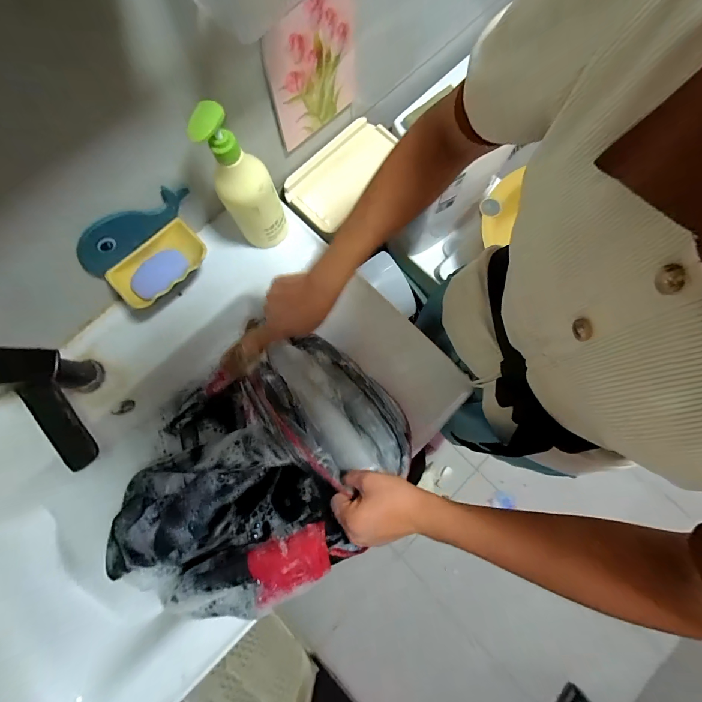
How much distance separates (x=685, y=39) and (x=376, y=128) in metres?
0.546

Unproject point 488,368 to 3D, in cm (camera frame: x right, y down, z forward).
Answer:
(16.2, 2.0, 40.1)

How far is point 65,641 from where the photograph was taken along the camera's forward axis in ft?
1.549

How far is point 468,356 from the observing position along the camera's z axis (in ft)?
1.395

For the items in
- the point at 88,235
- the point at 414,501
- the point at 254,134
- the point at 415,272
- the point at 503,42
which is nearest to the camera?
the point at 503,42

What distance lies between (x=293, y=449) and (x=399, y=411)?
150mm

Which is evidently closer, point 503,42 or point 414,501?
point 503,42

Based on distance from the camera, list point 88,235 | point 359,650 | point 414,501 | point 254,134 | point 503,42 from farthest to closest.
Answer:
point 359,650
point 254,134
point 88,235
point 414,501
point 503,42

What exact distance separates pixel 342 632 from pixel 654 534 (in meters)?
1.281

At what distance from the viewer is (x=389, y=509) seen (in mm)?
355

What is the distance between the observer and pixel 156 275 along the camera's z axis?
0.464 metres

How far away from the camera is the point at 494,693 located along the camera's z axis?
1.056 meters

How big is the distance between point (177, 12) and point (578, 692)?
178.8 centimetres

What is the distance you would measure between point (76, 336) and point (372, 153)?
1.954 feet

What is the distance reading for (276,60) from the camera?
41.9cm

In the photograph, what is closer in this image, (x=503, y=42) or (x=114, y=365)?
(x=503, y=42)

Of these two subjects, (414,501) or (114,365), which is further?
(114,365)

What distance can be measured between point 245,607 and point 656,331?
0.481 m

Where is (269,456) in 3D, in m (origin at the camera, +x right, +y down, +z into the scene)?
(-0.112, 0.145, 0.468)

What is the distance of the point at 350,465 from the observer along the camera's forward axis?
439 mm

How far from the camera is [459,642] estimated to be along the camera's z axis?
1139mm

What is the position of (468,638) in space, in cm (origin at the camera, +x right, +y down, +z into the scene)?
(39.6, 96.5, 114.4)

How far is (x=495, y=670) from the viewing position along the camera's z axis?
107.0 centimetres
